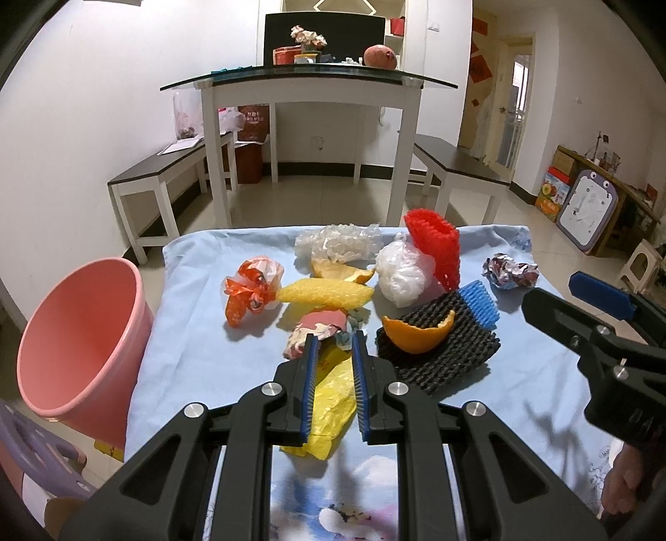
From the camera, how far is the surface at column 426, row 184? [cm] 173.4
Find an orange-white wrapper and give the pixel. column 250, row 287
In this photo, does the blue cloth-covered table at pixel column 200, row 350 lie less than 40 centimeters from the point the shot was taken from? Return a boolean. True
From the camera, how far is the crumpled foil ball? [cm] 24.0
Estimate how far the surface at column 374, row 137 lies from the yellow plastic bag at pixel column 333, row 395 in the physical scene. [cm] 191.9
